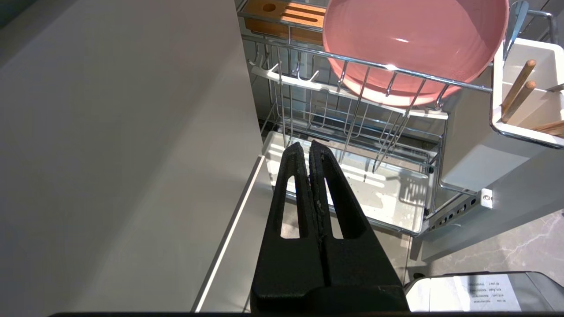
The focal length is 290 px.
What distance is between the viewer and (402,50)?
38.5 centimetres

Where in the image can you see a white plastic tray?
[387,193]

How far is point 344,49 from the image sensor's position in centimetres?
39.7

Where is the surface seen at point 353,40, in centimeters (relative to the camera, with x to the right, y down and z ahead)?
(10.0, -16.9, 39.3)

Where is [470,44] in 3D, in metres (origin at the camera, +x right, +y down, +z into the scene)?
(0.228, -0.142, 0.340)

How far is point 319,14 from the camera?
0.42m

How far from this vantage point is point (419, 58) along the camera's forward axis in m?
0.38

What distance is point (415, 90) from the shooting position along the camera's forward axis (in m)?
0.40

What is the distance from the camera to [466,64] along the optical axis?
1.144 feet

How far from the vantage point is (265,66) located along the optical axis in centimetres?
48.6

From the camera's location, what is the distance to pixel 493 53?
0.32 m

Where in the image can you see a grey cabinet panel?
(110, 154)
